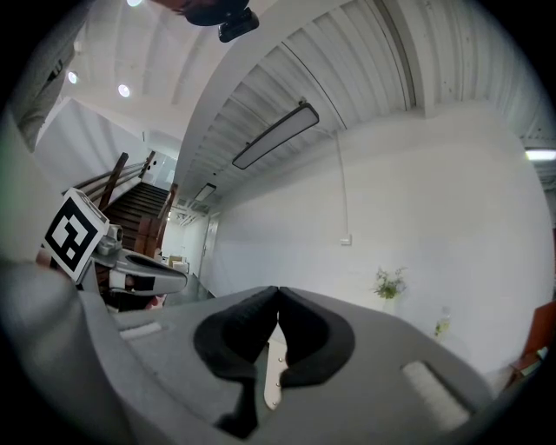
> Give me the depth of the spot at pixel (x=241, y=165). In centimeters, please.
Roughly 159.9 centimeters
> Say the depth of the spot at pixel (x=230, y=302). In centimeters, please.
Roughly 7.0 centimeters
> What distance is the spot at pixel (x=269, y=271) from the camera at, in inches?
Roughly 59.3 inches
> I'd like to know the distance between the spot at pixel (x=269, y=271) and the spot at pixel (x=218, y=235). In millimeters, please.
Roughly 2053 millimeters
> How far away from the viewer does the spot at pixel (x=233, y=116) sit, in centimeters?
Roughly 124.6 centimeters
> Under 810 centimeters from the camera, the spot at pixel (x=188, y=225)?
Yep
